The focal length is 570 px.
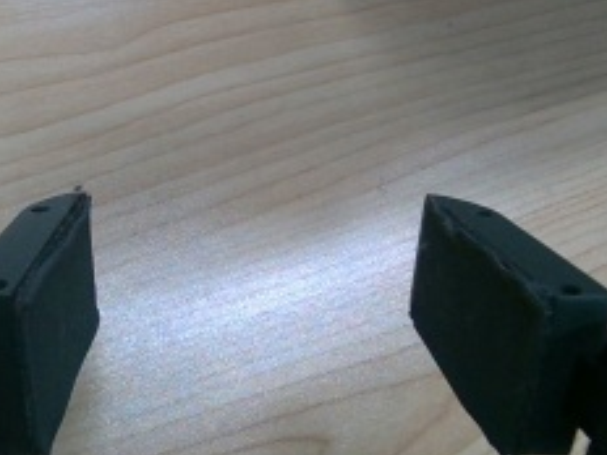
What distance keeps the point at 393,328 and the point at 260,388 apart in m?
0.04

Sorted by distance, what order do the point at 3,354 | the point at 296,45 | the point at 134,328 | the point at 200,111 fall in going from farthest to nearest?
the point at 296,45 > the point at 200,111 > the point at 134,328 > the point at 3,354

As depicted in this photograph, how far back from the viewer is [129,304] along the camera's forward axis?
4.96 inches

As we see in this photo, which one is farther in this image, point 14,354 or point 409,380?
point 409,380

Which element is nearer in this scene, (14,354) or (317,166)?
(14,354)

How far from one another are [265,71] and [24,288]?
0.406 feet

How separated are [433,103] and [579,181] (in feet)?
0.17

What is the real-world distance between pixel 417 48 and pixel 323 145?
0.06 m

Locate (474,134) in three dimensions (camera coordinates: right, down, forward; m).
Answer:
(0.053, -0.029, 0.190)

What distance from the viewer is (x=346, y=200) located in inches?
6.32

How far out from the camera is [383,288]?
150 mm

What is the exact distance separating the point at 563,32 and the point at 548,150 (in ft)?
0.21

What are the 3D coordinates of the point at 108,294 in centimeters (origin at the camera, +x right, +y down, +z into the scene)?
(-4.5, 1.5, 12.6)

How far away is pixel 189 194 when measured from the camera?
0.15 m

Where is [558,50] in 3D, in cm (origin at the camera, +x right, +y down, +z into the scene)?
(9.2, -6.5, 22.6)

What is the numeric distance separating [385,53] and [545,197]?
0.223ft

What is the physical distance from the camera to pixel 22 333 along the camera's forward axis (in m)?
0.07

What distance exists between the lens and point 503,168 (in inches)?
7.31

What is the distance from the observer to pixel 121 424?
4.44 inches

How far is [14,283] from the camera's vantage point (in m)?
0.07

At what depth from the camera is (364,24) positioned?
201 mm

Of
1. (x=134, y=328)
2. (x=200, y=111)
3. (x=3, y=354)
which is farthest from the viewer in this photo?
(x=200, y=111)

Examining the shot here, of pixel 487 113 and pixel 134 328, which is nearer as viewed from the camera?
pixel 134 328
